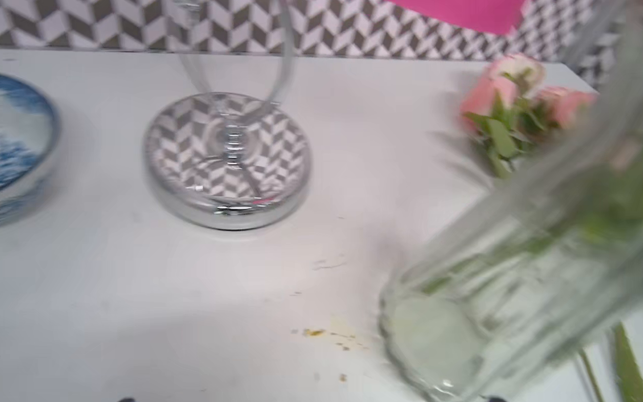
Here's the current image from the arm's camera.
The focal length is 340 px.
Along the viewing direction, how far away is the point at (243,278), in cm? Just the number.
25.3
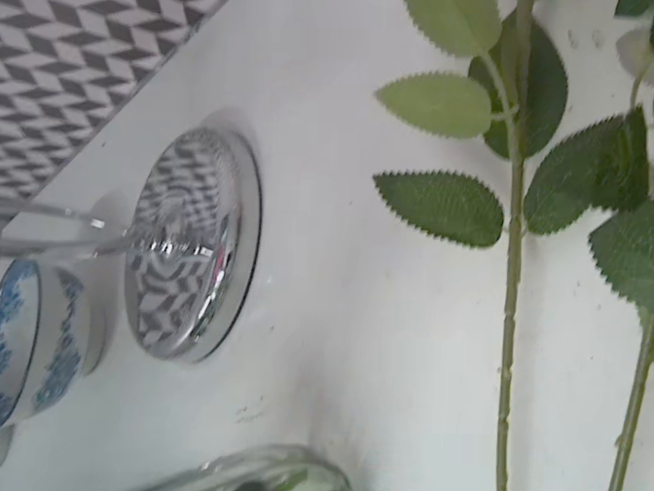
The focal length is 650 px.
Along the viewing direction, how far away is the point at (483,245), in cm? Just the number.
25.3
